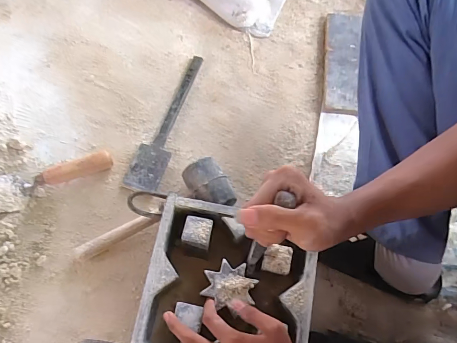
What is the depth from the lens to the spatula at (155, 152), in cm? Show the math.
Opposite edges: (200, 56), (135, 191)
Actual size across the view: about 29.6 cm
Size in the image = sqrt((200 - 135)^2 + (191 - 56)^2) = 150 px
Focal length: about 340 px
Depth = focal length * actual size / size in the image = 340 * 29.6 / 150 = 67.1 cm
